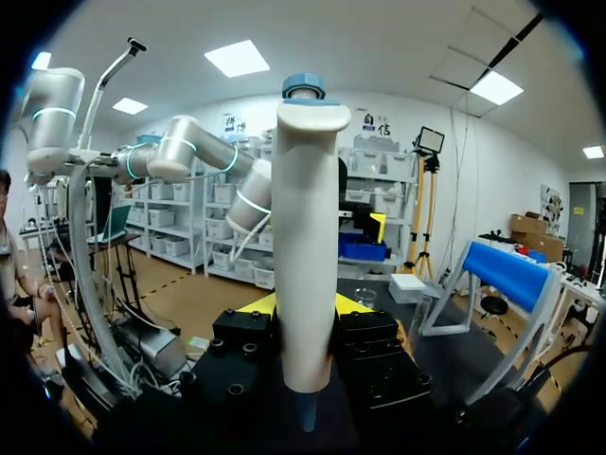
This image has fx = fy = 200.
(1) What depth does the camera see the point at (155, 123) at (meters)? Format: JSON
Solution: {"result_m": 2.92}
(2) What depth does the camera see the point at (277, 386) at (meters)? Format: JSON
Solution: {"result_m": 0.27}
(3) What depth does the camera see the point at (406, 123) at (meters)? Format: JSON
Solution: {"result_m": 2.18}
